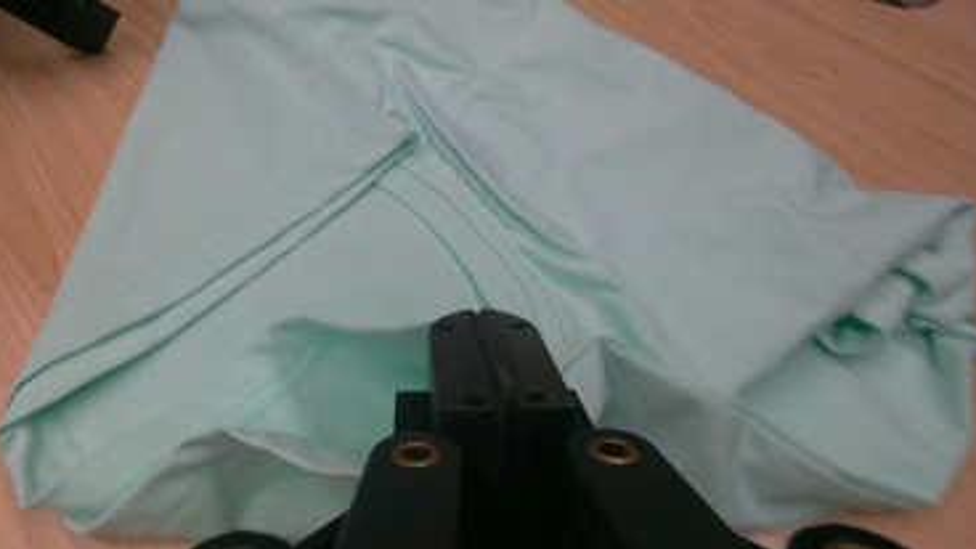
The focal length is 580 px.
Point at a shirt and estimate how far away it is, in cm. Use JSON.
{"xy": [603, 186], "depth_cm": 21.2}
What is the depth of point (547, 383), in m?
0.085
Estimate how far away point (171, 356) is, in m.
0.174
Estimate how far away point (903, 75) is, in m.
0.250
